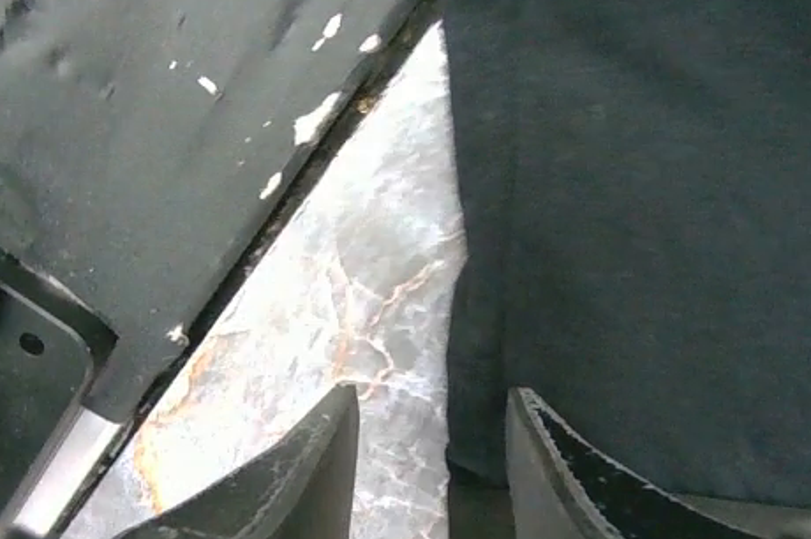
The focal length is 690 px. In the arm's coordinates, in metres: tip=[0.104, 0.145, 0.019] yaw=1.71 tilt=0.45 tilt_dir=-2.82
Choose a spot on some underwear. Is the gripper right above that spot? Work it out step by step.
Underwear: pixel (729, 152)
Going straight down, the gripper lands at: (438, 375)
Gap right in the image ≈ 0.057 m
Gap up in the image ≈ 0.054 m
Image right, in the arm's axes = (cos(yaw), sin(yaw)) = (cos(1.71), sin(1.71)) = (-0.139, 0.990)
Image up, in the arm's axes = (-sin(yaw), cos(yaw)) = (-0.990, -0.139)
Move = gap right × image right + gap up × image up = 0.057 × (-0.139, 0.990) + 0.054 × (-0.990, -0.139) = (-0.061, 0.049) m
Goal = tip + move = (0.104, 0.145) + (-0.061, 0.049) = (0.043, 0.194) m
Distance to move = √((-0.061)² + 0.049²) = 0.078 m
Lined up (within 0.02 m)? 0.078 ≥ 0.02, so no
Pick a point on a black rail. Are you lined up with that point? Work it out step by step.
Black rail: pixel (143, 66)
Going straight down, the gripper lands at: (438, 375)
Gap right in the image ≈ -0.058 m
Gap up in the image ≈ 0.069 m
Image right, in the arm's axes = (cos(yaw), sin(yaw)) = (cos(1.71), sin(1.71)) = (-0.139, 0.990)
Image up, in the arm's axes = (-sin(yaw), cos(yaw)) = (-0.990, -0.139)
Move = gap right × image right + gap up × image up = -0.058 × (-0.139, 0.990) + 0.069 × (-0.990, -0.139) = (-0.060, -0.067) m
Goal = tip + move = (0.104, 0.145) + (-0.060, -0.067) = (0.044, 0.078) m
Distance to move = √((-0.060)² + (-0.067)²) = 0.090 m
Lined up (within 0.02 m)? 0.090 ≥ 0.02, so no
